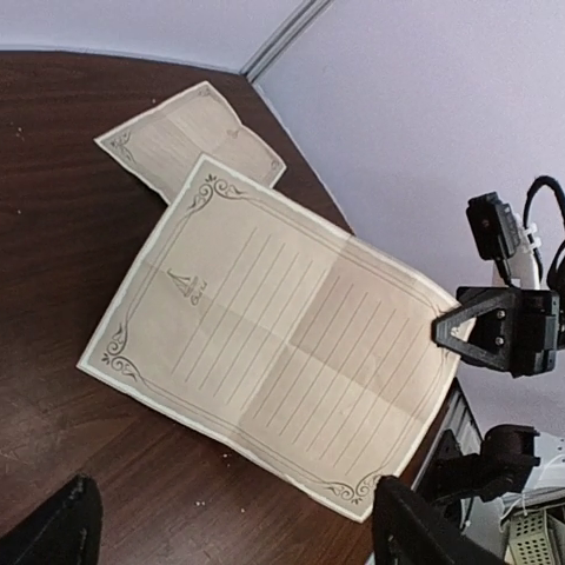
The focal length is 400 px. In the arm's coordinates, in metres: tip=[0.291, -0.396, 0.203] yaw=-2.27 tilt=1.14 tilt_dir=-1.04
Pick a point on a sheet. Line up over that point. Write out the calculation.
Sheet: pixel (260, 326)
Spot straight below the gripper: (68, 506)
Gap right in the picture ≈ 0.087 m
Gap up in the picture ≈ 0.124 m
Picture right, in the arm's axes = (cos(yaw), sin(yaw)) = (cos(-2.27), sin(-2.27)) = (-0.644, -0.765)
Picture up, in the arm's axes = (-sin(yaw), cos(yaw)) = (0.765, -0.644)
Move = gap right × picture right + gap up × picture up = 0.087 × (-0.644, -0.765) + 0.124 × (0.765, -0.644) = (0.039, -0.146) m
New position = tip + move = (0.291, -0.396) + (0.039, -0.146) = (0.330, -0.542) m
Distance to move = √(0.039² + (-0.146)²) = 0.151 m
Lined up before moving (within 0.02 m)? 0.151 ≥ 0.02, so no
